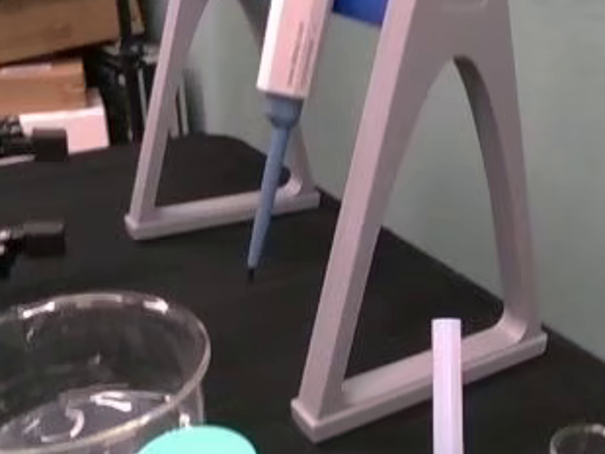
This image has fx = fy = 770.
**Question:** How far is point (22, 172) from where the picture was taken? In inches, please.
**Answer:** 30.5 in

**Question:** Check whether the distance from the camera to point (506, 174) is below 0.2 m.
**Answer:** no

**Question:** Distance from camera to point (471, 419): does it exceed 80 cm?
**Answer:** no

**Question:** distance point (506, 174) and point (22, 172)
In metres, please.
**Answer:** 0.528 m

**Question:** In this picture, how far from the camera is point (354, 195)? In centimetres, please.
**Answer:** 37.2 cm

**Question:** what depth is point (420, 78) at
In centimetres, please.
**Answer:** 35.3 cm

